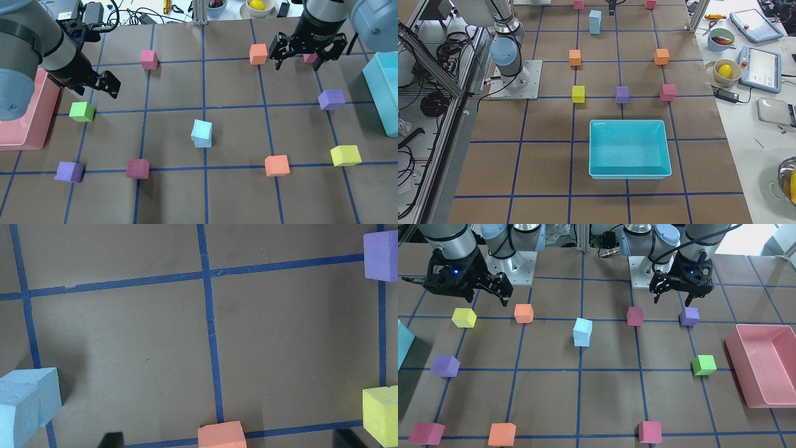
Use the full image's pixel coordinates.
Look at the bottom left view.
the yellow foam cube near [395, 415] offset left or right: 0.234 m to the right
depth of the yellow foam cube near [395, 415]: 0.434 m
